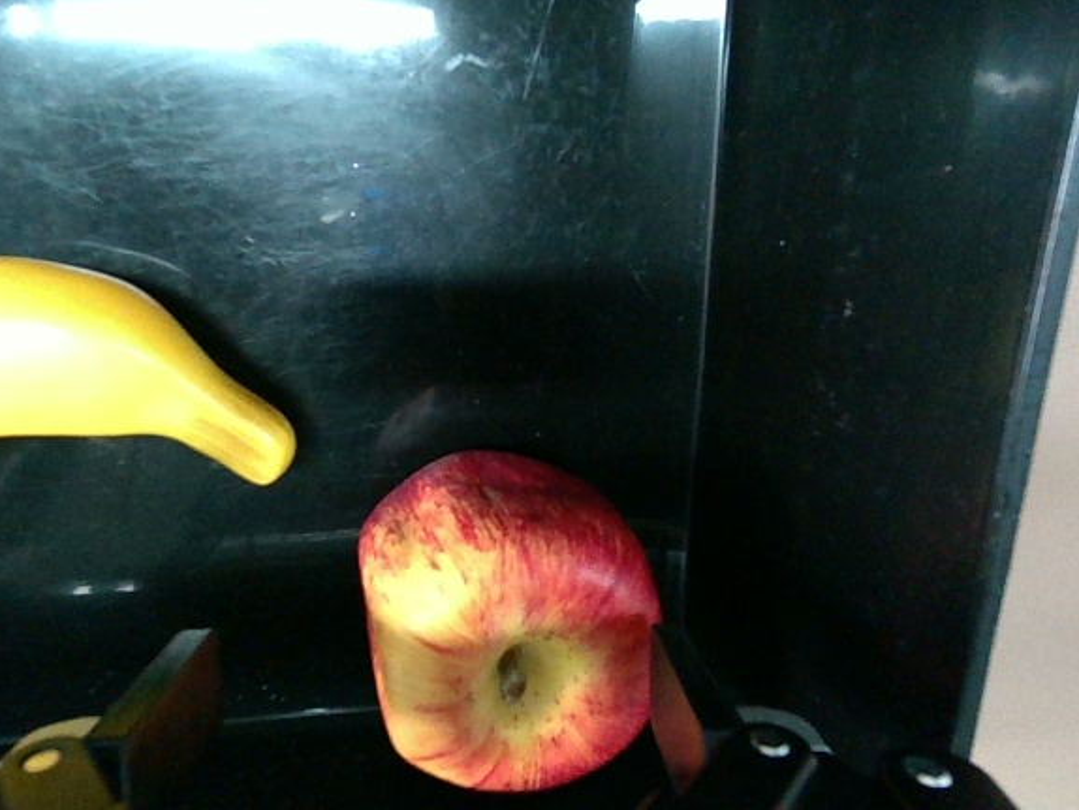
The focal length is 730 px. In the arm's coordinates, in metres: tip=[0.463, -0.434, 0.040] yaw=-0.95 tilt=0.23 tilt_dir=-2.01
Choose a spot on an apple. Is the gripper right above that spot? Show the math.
Apple: pixel (508, 623)
Where the gripper would land: (439, 642)
Offset right in the image: about 0.014 m
Offset up in the image: about 0.013 m
Image right, in the arm's axes = (cos(yaw), sin(yaw)) = (cos(-0.95), sin(-0.95)) = (0.582, -0.813)
Image up, in the arm's axes = (-sin(yaw), cos(yaw)) = (0.813, 0.582)
Move = offset right * image right + offset up * image up = 0.014 * (0.582, -0.813) + 0.013 * (0.813, 0.582) = (0.019, -0.004) m
Goal = tip + move = (0.463, -0.434) + (0.019, -0.004) = (0.482, -0.438) m
Distance to move = sqrt(0.019^2 + (-0.004)^2) = 0.019 m
Lined up (within 0.02 m)? 0.019 < 0.02, so yes
